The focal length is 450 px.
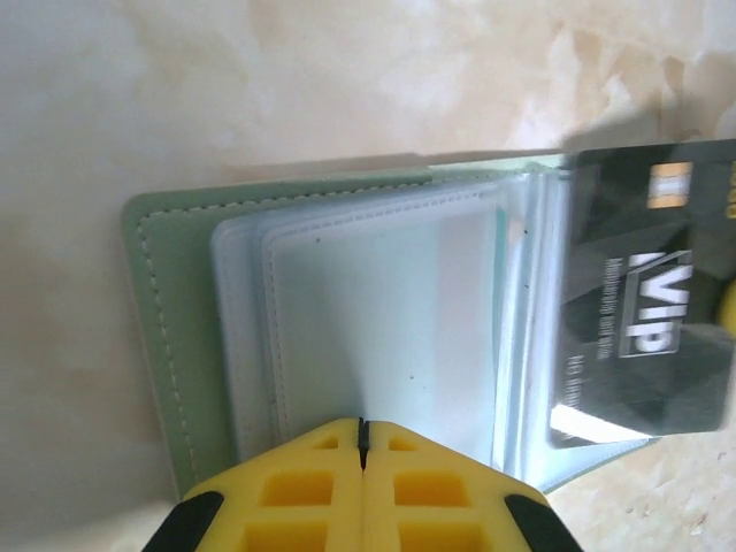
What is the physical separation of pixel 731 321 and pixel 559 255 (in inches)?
2.20

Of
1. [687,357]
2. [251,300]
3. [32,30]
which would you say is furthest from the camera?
[687,357]

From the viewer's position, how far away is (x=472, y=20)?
0.090 m

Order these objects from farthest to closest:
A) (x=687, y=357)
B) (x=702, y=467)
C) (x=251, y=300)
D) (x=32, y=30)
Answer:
1. (x=702, y=467)
2. (x=687, y=357)
3. (x=251, y=300)
4. (x=32, y=30)

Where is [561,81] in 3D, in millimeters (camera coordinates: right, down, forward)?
(47, -47, 105)

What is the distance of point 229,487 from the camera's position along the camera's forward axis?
0.065 metres

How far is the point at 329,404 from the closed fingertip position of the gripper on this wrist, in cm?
1.1

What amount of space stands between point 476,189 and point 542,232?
0.083 ft

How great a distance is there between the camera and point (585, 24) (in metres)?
0.104

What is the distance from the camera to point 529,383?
0.125 meters

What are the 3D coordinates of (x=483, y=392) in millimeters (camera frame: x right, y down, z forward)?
(32, 29, 117)

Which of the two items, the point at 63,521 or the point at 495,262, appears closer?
the point at 63,521

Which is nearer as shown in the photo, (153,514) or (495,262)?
(153,514)

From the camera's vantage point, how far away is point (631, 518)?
188mm

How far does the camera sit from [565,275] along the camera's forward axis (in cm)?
11.8

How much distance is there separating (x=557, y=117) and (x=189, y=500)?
0.109 metres

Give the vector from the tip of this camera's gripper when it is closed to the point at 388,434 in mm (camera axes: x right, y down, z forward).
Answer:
(4, -6, -10)

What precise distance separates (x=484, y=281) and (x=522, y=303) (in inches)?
0.63

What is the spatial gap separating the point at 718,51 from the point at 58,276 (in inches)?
6.83

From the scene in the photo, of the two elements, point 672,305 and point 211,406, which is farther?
point 672,305

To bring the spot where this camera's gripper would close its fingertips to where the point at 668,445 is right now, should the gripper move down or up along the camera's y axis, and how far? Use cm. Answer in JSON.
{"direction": "down", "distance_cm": 3.5}

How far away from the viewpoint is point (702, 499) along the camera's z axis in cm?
21.8

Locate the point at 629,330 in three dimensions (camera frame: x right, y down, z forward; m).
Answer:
(0.075, 0.014, 0.125)

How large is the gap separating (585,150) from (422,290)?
57 millimetres

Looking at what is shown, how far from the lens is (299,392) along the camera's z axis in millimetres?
90

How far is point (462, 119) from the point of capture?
0.313 feet

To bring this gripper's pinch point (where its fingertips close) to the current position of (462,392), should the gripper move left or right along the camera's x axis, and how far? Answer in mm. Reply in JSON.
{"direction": "right", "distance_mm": 25}
